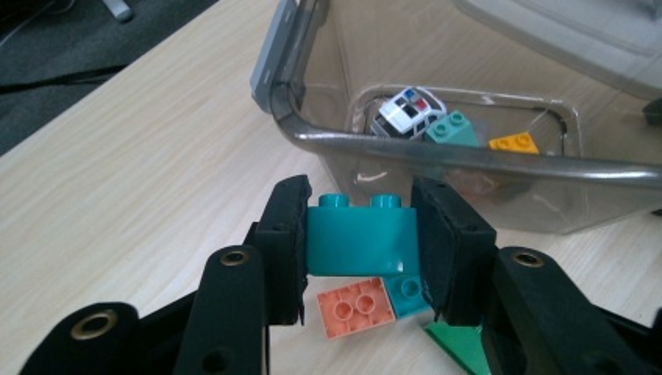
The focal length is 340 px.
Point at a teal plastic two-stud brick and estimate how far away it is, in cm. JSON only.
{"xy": [359, 238], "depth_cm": 9.9}
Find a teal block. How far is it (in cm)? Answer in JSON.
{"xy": [453, 130], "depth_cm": 26.1}
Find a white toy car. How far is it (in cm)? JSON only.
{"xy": [406, 113], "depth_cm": 26.9}
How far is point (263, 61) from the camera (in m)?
0.204
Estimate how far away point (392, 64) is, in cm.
33.7
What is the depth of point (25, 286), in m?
0.289
